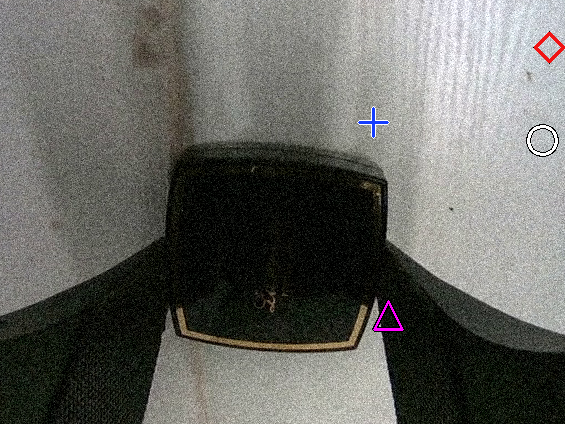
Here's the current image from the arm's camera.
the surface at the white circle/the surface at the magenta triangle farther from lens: the surface at the white circle
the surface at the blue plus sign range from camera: 0.135 meters
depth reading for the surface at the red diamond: 0.124 meters
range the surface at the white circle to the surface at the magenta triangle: 0.093 meters
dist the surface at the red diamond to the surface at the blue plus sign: 0.056 meters
